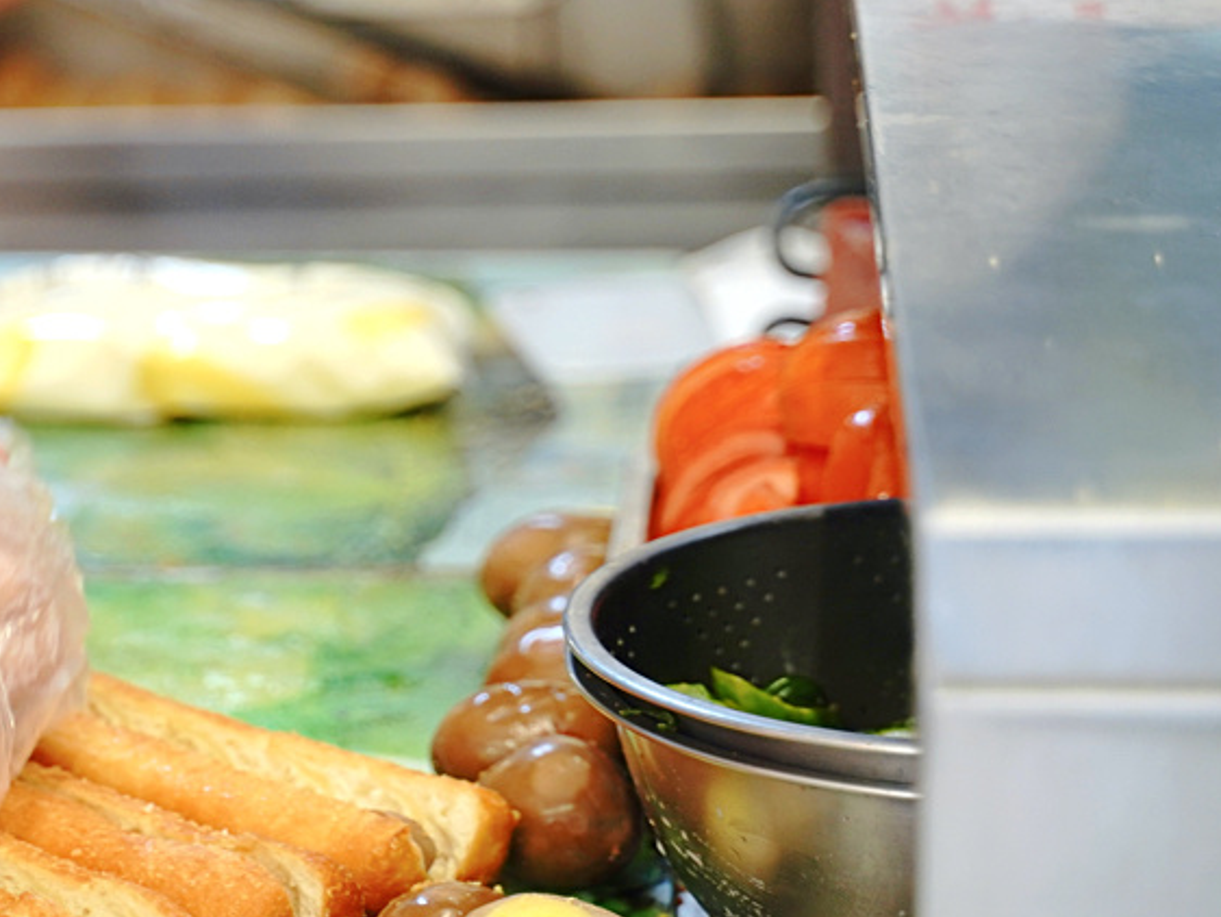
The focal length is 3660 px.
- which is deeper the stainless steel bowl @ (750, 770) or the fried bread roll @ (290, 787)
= fried bread roll
